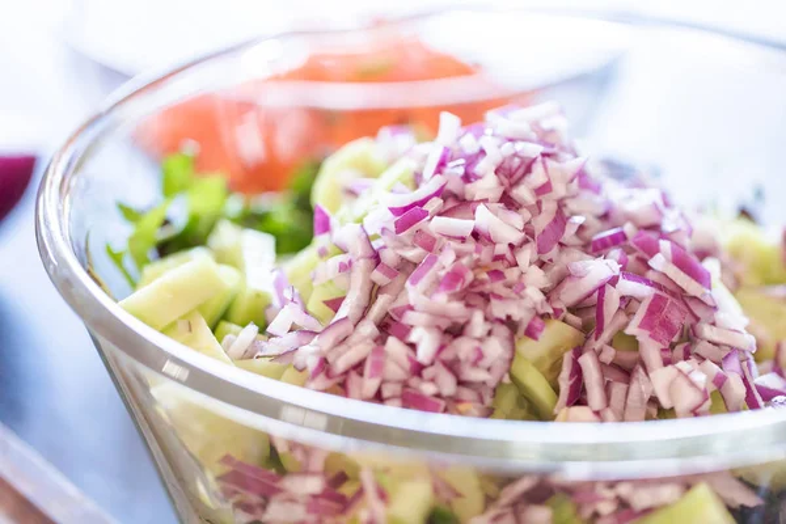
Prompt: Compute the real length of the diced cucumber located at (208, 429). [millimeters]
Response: 23mm

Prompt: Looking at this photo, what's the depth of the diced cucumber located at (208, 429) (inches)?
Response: 8.8in

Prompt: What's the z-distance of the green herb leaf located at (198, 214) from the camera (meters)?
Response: 0.337m

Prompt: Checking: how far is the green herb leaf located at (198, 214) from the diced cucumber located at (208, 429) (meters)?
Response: 0.123m

